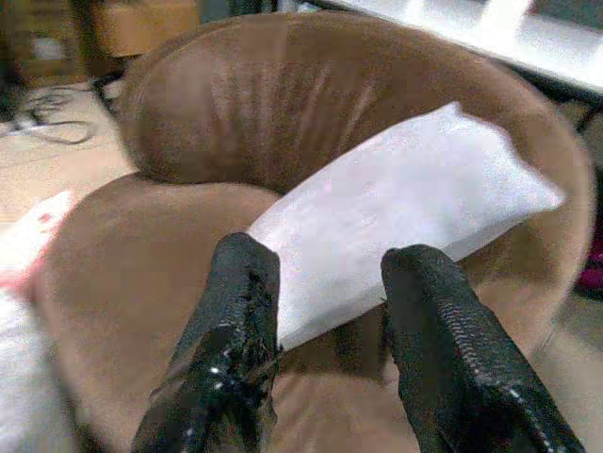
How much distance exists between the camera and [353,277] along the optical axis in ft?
1.446

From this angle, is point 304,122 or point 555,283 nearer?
point 555,283

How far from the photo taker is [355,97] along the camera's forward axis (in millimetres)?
726

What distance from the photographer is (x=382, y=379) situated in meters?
0.560

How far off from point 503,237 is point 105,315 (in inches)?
21.27

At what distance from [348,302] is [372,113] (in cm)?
39.7

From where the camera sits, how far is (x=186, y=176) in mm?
850

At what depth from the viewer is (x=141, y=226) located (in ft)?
2.291

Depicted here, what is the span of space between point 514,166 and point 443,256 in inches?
14.02

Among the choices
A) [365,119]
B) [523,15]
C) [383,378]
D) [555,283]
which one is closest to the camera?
[555,283]

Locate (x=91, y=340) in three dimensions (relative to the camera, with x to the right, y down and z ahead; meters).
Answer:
(-0.293, 0.162, 0.531)

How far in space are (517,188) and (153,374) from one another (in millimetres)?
483

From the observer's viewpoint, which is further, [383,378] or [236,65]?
[236,65]

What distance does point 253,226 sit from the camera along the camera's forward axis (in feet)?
1.874

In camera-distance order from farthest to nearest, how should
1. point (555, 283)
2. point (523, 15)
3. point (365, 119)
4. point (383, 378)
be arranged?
point (523, 15)
point (365, 119)
point (383, 378)
point (555, 283)

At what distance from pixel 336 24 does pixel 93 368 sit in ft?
2.412

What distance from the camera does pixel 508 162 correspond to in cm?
39.4

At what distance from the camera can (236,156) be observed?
2.798ft

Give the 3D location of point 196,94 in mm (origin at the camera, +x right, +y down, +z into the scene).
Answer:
(-216, -260, 775)

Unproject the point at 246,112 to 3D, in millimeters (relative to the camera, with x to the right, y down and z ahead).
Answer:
(-119, -233, 807)

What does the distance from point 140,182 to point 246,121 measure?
268 mm

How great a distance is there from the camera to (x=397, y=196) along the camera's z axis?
0.433 metres

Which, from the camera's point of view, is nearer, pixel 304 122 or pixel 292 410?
pixel 292 410
